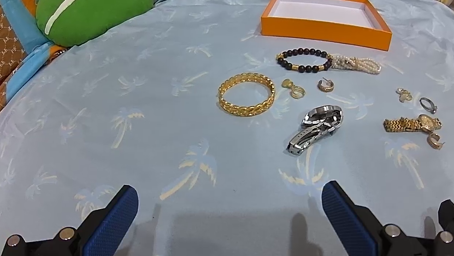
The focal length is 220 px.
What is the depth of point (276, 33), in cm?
32.4
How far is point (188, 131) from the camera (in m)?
0.198
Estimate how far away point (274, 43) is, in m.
0.312
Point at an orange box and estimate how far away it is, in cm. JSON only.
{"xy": [294, 13], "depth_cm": 39.6}
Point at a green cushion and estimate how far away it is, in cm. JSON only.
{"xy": [71, 15], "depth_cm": 43.5}
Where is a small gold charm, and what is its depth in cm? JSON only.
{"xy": [296, 91], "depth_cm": 22.1}
